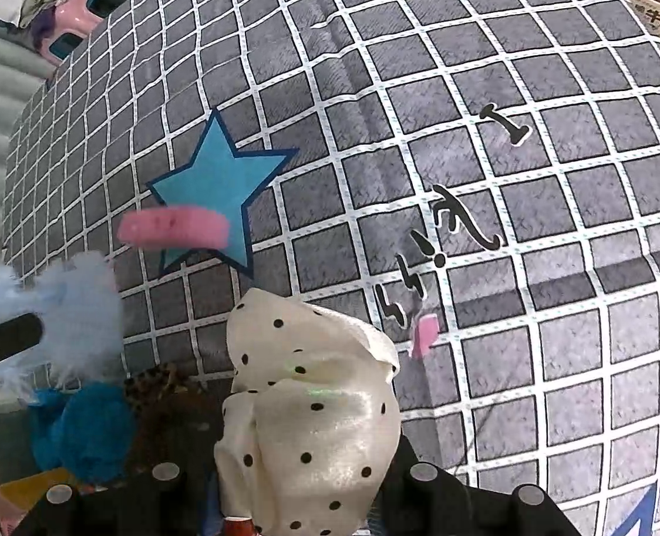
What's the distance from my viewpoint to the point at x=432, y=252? 19.0 cm
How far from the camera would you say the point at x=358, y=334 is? 9.2 cm
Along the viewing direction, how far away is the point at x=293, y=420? 7.3 cm
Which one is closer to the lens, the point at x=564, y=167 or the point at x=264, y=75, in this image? the point at x=564, y=167
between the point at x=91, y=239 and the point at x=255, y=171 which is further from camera the point at x=91, y=239
